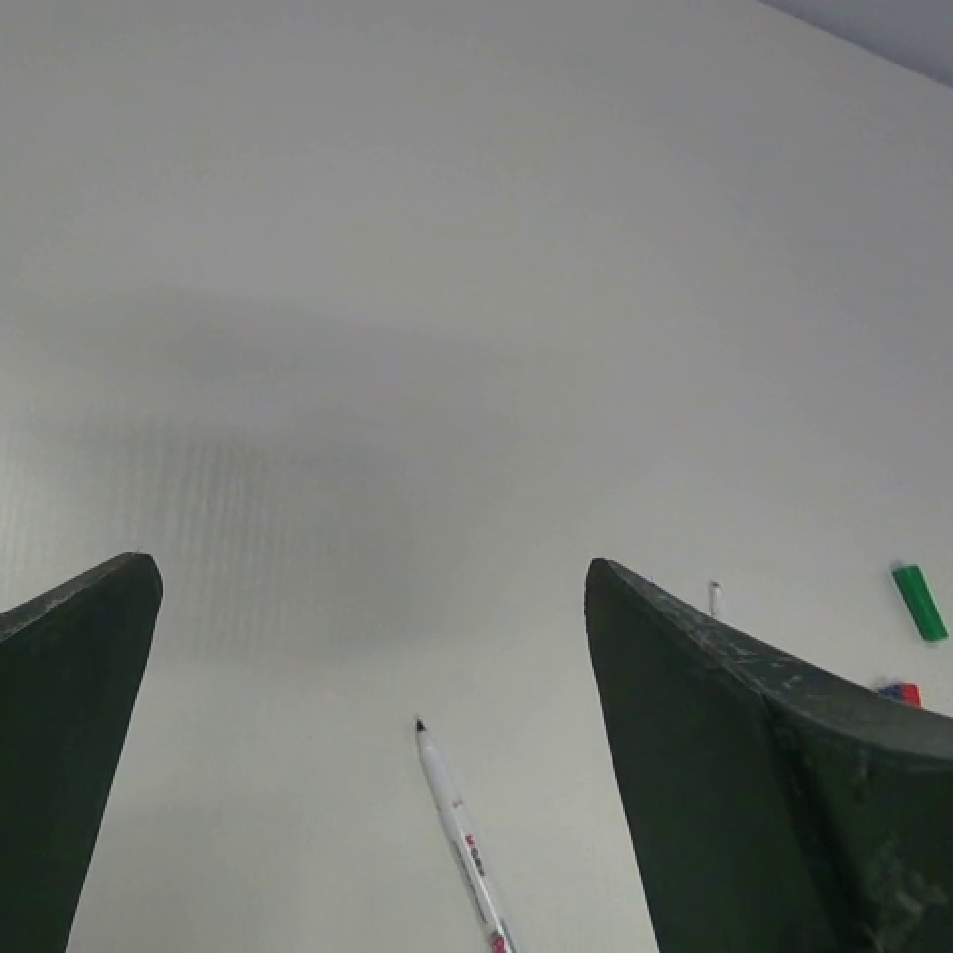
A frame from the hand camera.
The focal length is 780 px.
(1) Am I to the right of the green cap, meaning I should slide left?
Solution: No
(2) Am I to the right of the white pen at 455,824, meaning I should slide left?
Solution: No
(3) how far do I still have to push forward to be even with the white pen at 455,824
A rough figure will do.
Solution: Measured along the approach axis, the fingertips are short of the white pen at 455,824 by 6 millimetres.
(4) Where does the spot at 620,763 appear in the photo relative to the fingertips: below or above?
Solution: The spot at 620,763 appears below the fingertips in the photo.
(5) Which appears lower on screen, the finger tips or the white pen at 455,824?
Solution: The white pen at 455,824 is lower in the 2D image.
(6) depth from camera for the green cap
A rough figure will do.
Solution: The distance from the camera to the green cap is 408 millimetres.
